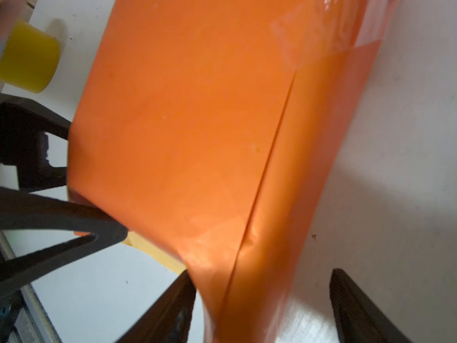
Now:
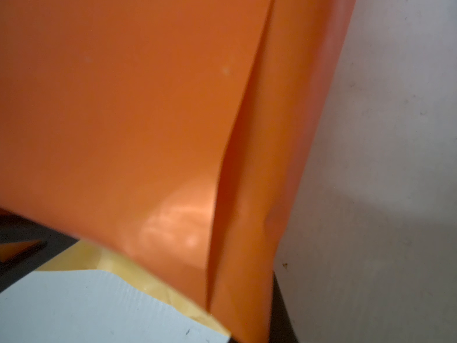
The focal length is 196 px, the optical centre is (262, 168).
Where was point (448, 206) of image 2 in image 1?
out of view
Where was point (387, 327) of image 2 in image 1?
[405, 303]
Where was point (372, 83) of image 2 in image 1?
[418, 78]
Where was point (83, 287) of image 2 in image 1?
hidden
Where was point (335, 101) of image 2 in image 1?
[378, 93]
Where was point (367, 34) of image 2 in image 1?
[419, 29]
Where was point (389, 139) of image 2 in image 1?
[429, 132]
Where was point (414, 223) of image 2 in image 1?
[445, 213]
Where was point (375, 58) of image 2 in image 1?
[424, 53]
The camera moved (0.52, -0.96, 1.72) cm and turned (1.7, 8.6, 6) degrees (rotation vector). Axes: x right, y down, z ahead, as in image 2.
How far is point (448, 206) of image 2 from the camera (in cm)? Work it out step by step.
In image 1: out of view, so can't triangulate
Depth ≈ 9.5 cm
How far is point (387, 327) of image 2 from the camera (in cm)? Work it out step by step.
In image 1: (405, 303)
Lens distortion: small, but non-square pixels can throw off triangulation
Depth ≈ 9.5 cm
